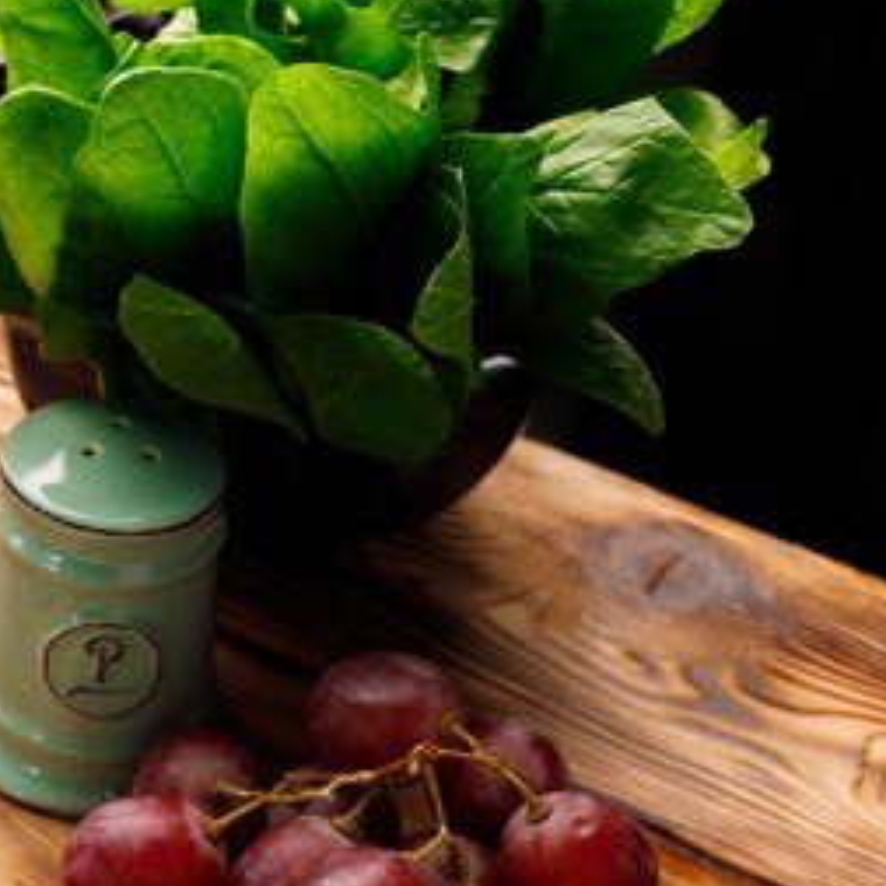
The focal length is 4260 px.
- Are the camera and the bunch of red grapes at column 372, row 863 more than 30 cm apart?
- Yes
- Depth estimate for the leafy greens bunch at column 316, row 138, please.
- 72.0 cm
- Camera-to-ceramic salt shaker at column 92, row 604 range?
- 75.2 cm
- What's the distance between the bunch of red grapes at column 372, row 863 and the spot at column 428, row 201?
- 11.9 cm
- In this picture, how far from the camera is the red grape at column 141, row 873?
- 71.5 cm
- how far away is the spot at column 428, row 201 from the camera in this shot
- 73.6 cm
